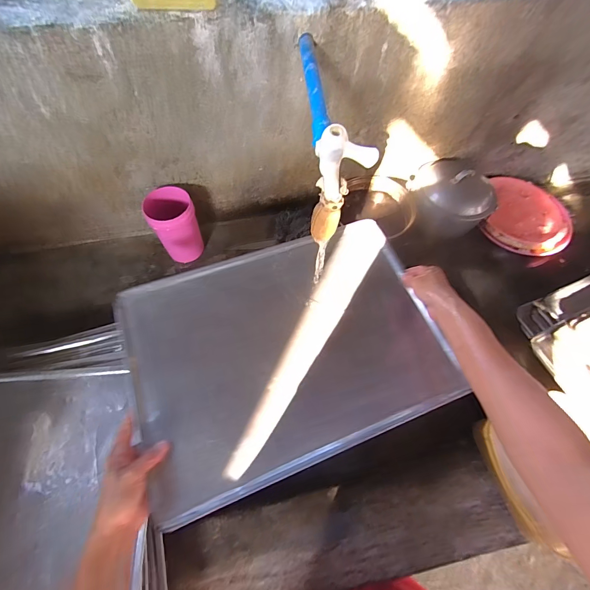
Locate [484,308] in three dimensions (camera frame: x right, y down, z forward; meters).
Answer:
(0.393, 0.028, 0.679)

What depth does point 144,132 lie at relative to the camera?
1.769ft

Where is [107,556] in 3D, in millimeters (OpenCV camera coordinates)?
(-190, 264, 334)

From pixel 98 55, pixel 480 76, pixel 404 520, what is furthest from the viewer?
pixel 480 76

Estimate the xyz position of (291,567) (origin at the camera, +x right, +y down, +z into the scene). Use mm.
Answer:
(-6, 390, 472)

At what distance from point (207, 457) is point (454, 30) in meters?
0.70

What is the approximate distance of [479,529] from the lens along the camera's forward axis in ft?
1.60

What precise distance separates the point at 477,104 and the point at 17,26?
2.333ft

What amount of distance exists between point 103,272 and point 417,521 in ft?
2.40

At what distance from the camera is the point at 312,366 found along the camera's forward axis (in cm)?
48.3

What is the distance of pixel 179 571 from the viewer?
46.0 centimetres

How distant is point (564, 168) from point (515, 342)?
48.1cm

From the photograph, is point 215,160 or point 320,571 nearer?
point 320,571

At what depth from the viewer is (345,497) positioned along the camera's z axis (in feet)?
1.72

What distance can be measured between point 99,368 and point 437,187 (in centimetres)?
69.8

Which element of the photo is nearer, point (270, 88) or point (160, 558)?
point (160, 558)

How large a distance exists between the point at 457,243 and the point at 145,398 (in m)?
0.66

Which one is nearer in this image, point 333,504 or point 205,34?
point 205,34

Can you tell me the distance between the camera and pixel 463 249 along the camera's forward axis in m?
0.71

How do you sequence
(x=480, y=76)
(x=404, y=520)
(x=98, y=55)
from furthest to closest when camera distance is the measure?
1. (x=480, y=76)
2. (x=404, y=520)
3. (x=98, y=55)

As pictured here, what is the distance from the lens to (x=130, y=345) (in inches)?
18.70

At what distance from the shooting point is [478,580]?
39.73 inches

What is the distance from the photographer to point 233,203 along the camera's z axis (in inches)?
28.28
